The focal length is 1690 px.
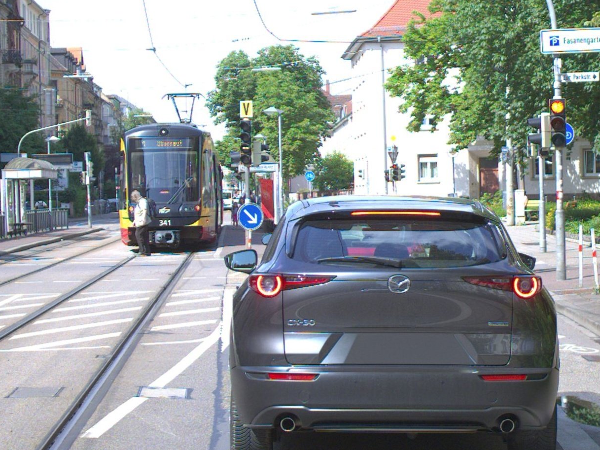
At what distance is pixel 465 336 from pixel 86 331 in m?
10.8

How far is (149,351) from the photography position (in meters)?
16.5

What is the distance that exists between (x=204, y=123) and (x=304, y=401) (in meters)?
39.4

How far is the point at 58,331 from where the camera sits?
19012 millimetres

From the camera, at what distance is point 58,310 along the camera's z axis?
22825mm

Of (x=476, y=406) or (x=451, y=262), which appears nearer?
(x=476, y=406)

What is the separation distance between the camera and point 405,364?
345 inches

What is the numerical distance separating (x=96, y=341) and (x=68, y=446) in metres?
7.51

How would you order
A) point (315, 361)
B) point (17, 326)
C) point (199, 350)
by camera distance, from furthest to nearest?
point (17, 326) > point (199, 350) > point (315, 361)

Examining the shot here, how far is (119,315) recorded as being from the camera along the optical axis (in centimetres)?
2130

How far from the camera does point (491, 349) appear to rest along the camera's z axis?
8638 millimetres

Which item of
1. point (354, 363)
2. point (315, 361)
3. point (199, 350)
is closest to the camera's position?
point (354, 363)

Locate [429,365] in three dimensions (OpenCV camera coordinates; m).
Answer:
(0.68, 0.73, 8.84)

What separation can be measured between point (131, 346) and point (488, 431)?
8712 millimetres

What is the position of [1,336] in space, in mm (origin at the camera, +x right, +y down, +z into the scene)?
(-3275, 1218, 18674)

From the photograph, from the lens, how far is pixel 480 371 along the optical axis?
28.3ft

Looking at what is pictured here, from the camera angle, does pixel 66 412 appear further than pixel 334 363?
Yes

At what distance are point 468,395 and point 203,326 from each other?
1129 centimetres

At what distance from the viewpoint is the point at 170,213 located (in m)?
43.2

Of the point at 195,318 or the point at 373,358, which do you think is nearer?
the point at 373,358

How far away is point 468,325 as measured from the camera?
28.3 feet

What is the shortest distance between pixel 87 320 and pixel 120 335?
262 cm

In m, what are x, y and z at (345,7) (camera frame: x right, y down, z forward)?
(1.70, -8.07, 62.95)
